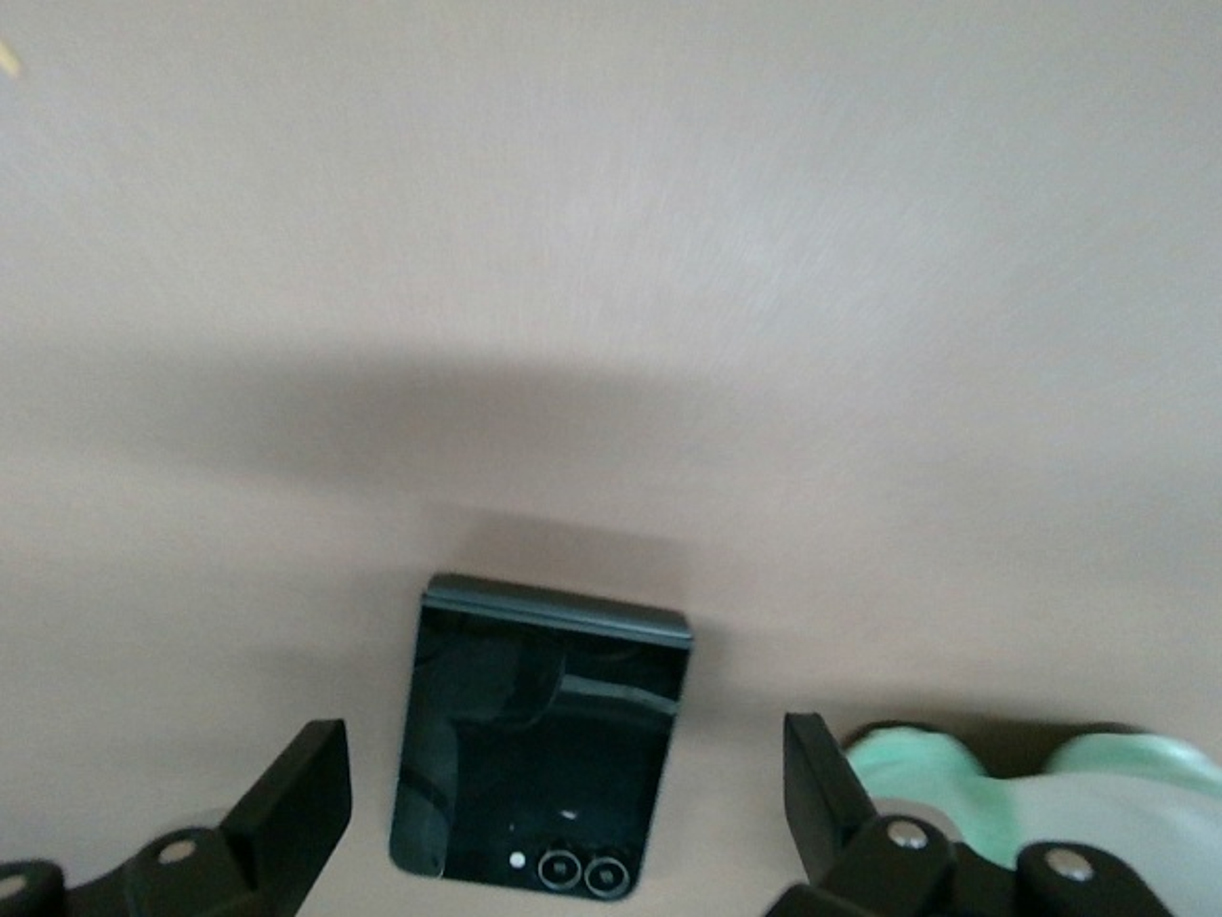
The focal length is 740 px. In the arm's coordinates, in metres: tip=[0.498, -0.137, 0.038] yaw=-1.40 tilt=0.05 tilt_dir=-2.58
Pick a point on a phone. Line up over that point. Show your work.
Phone: at (539, 753)
Spot straight below the gripper: (570, 682)
Error right in the picture ~ -0.008 m
Error up in the picture ~ -0.020 m
Picture right, in the arm's axes = (cos(yaw), sin(yaw)) = (cos(-1.40), sin(-1.40)) = (0.170, -0.985)
Picture up, in the arm's axes = (-sin(yaw), cos(yaw)) = (0.985, 0.170)
Move = error right * picture right + error up * picture up = -0.008 * (0.170, -0.985) + (-0.020) * (0.985, 0.170) = (-0.021, 0.004) m
Goal = tip + move = (0.498, -0.137) + (-0.021, 0.004) = (0.477, -0.133) m
Length of the move = sqrt((-0.021)**2 + 0.004**2) = 0.021 m
Lined up already (within 0.02 m)? 0.021 >= 0.02, so no
